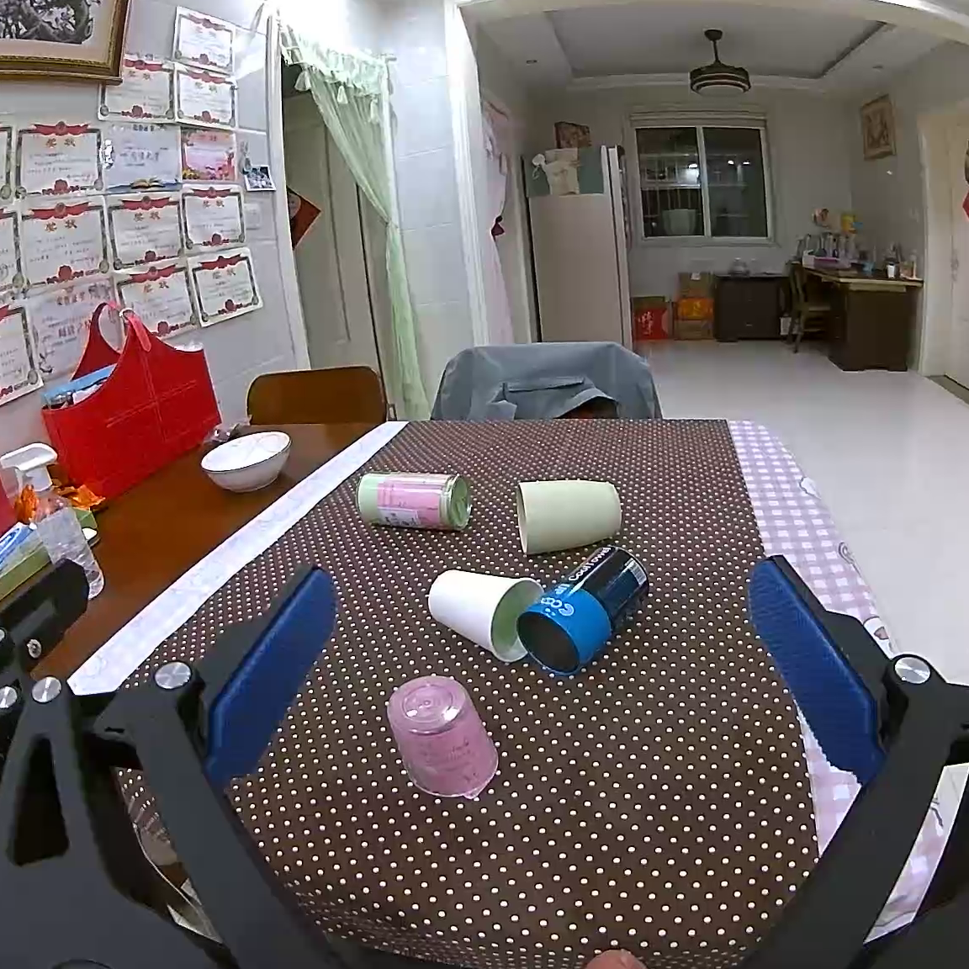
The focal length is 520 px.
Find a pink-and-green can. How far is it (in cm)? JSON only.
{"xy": [414, 500], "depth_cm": 59.5}
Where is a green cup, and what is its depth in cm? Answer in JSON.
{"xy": [567, 515], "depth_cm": 53.1}
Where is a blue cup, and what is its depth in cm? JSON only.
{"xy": [582, 609], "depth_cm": 37.7}
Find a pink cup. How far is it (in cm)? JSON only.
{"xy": [442, 737], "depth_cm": 26.7}
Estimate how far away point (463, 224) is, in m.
2.426
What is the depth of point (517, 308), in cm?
341.8
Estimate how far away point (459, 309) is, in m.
2.557
